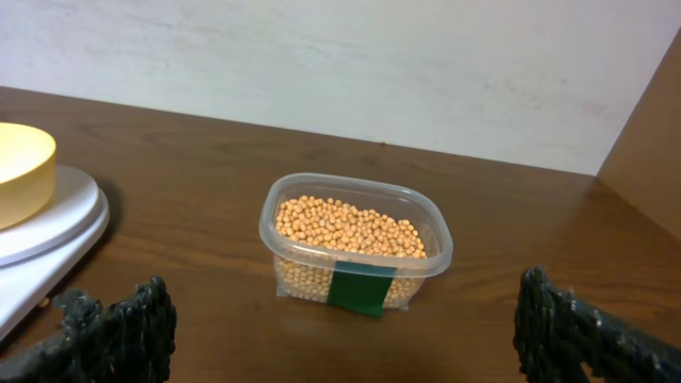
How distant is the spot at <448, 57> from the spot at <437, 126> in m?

approximately 0.113 m

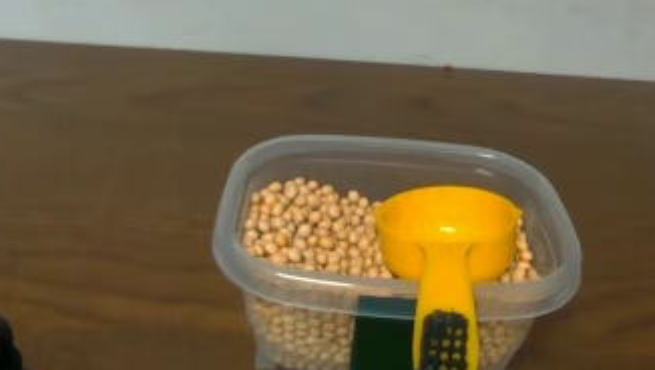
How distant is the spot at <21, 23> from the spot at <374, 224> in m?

approximately 0.448 m

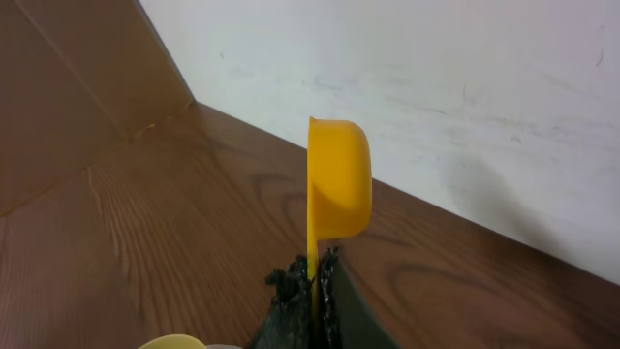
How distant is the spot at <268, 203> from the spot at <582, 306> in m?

approximately 0.380 m

